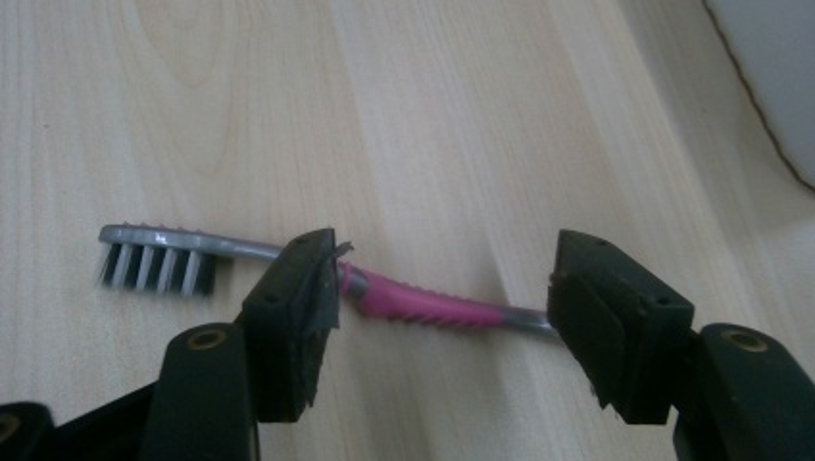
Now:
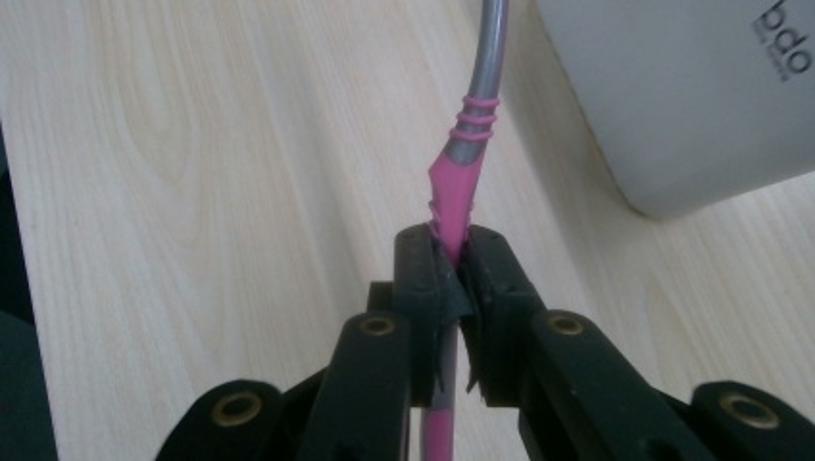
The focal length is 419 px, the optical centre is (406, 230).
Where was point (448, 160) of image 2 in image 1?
moved
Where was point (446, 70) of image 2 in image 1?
out of view
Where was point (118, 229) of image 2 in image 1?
[106, 140]
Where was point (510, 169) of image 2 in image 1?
[644, 120]
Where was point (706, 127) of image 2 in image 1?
out of view
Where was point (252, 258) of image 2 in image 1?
[295, 199]
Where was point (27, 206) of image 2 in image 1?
out of view
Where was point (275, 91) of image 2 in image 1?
out of view
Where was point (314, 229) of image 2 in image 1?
[384, 169]
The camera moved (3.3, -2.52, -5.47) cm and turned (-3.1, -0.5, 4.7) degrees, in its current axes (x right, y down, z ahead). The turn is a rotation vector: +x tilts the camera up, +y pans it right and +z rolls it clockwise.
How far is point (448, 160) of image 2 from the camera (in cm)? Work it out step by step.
Same point in image 1: it moved, so can't triangulate
Depth ≈ 8.5 cm
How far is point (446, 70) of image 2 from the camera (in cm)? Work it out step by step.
Same point in image 1: out of view, so can't triangulate
Depth ≈ 20.8 cm
